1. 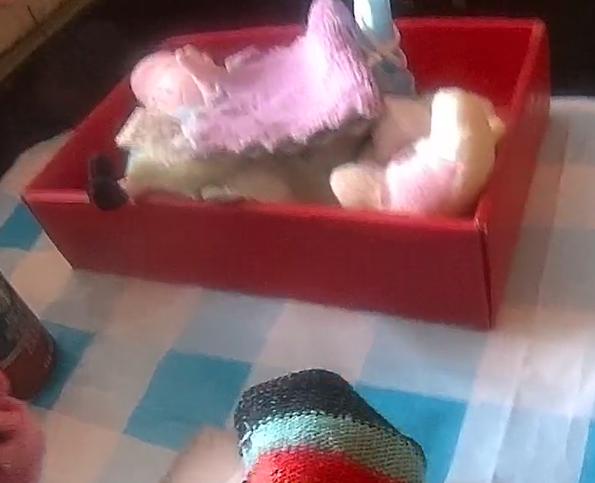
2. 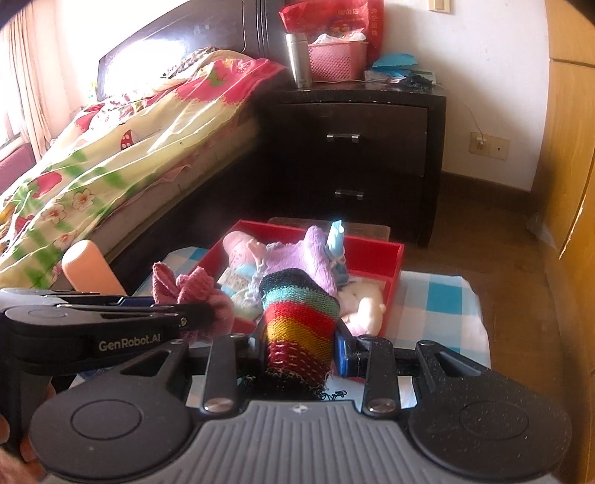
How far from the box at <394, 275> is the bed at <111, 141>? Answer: roughly 76.5 cm
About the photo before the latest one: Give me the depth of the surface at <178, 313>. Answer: The surface at <178, 313> sits about 36.8 cm away.
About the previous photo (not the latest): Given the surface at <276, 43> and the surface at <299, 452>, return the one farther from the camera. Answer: The surface at <276, 43> is the more distant one.
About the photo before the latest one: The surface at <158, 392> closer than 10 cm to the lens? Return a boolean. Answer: false
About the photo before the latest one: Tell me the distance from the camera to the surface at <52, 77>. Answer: Somewhere near 64.1 cm.
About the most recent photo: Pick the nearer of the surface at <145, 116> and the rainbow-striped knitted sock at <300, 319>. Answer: The nearer one is the rainbow-striped knitted sock at <300, 319>.
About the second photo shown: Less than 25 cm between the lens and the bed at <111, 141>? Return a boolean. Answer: false
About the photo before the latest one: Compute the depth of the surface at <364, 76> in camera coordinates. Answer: Its depth is about 30.0 cm.
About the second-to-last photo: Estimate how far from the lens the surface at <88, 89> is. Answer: I'd say 68.7 cm.
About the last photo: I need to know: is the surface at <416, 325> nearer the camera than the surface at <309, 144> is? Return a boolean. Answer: true
